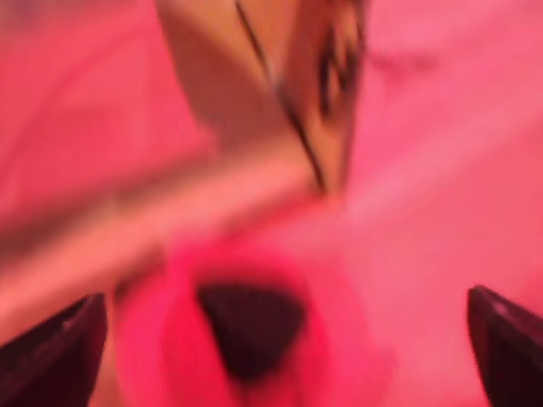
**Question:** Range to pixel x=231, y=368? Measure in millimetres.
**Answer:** 163mm

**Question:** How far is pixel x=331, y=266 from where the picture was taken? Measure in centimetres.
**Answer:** 21.9cm

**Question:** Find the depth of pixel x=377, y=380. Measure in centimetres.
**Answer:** 19.3cm

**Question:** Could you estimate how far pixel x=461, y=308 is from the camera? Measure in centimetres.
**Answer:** 20.9cm

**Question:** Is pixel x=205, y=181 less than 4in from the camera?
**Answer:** Nope

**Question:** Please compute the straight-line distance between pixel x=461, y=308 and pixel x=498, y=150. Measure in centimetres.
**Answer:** 7.6cm

